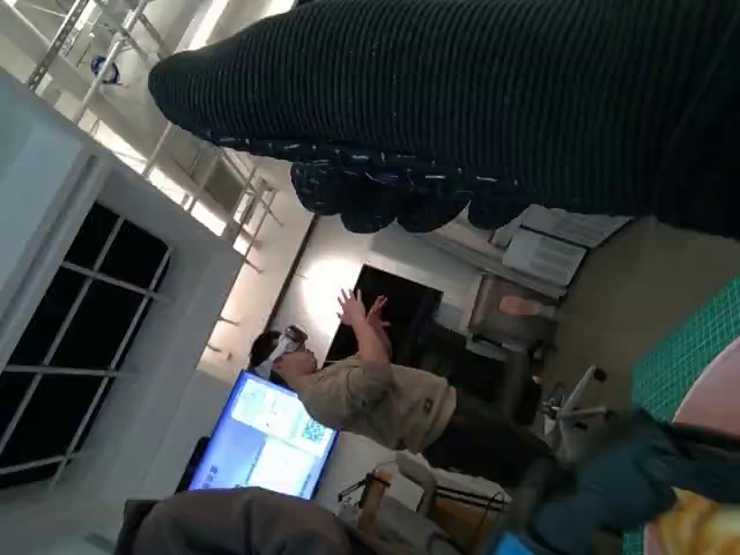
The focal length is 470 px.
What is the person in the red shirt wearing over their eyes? The shirt is tan or brownish rather than red, and the person is wearing a headset over their eyes.
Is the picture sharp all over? No, parts of it are blurred, especially the dark shape near the lower right.
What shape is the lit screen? Rectangular
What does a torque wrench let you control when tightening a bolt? How much turning force is applied
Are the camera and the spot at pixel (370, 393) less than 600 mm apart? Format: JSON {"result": false}
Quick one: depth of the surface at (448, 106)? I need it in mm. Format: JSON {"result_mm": 78}
